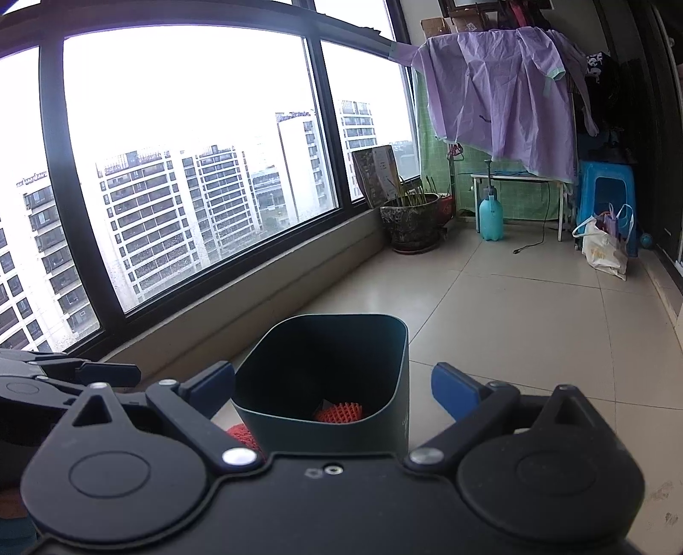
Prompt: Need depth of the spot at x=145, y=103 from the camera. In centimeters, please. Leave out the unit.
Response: 73.3

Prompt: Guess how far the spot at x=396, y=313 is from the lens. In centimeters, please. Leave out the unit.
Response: 104.3

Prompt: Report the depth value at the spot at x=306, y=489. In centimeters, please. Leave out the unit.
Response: 4.9

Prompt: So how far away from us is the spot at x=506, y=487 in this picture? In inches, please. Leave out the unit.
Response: 1.7

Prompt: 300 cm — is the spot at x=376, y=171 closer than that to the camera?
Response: Yes.

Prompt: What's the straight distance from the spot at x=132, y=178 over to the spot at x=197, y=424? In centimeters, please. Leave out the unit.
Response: 95.8

